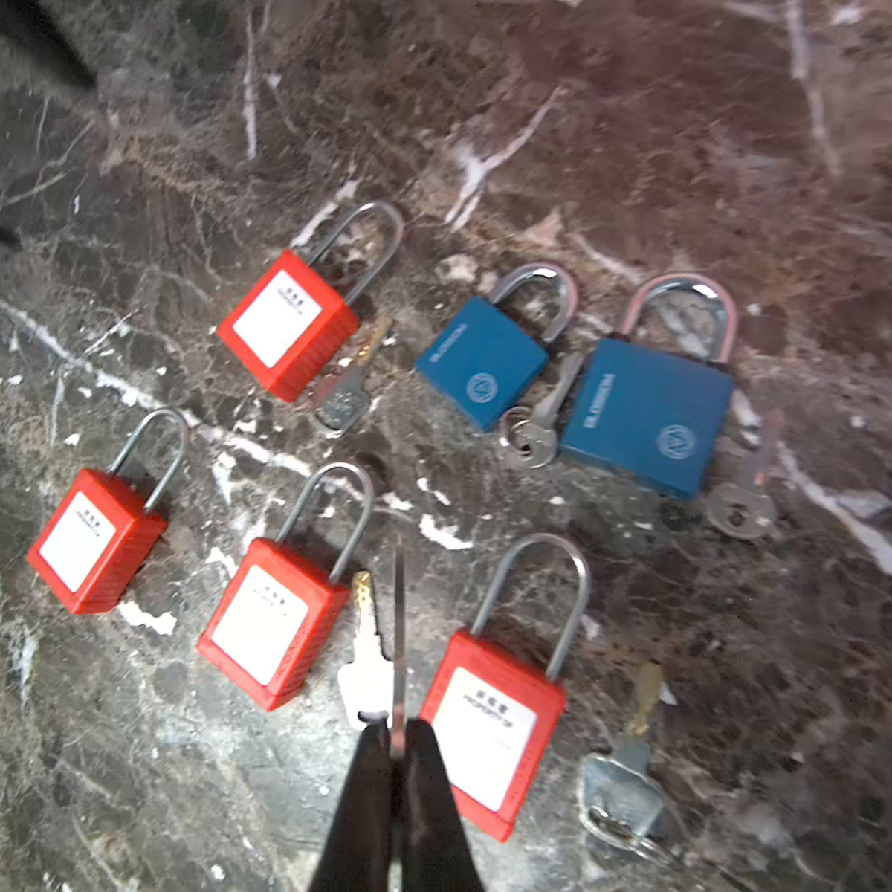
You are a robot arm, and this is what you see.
Q: To drag the long-shackled red padlock located at x=280, y=608 toward the centre of the photo, which way should it be pulled, left or right?
A: right
Q: To give the long-shackled red padlock located at x=280, y=608 more sideways clearance from the blue padlock located at x=483, y=360, which way should the long-shackled red padlock located at x=280, y=608 be slid in the image, right or left?
A: left
